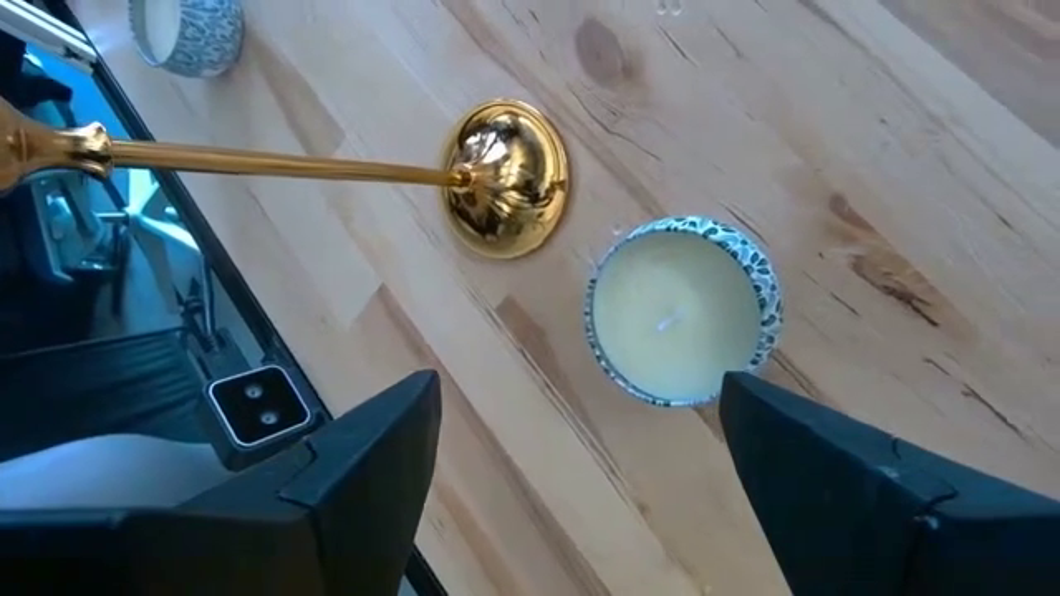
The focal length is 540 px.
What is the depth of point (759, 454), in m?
0.091
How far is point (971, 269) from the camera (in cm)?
15.9
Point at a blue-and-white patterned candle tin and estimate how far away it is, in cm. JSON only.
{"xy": [683, 297], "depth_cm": 17.4}
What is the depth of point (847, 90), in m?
0.168
